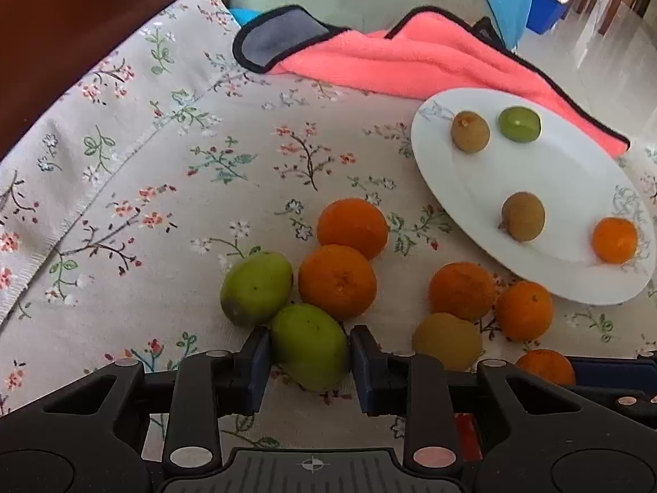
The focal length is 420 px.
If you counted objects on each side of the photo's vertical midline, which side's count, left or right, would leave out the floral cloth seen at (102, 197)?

Right.

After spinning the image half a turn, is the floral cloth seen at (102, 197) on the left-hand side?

No.

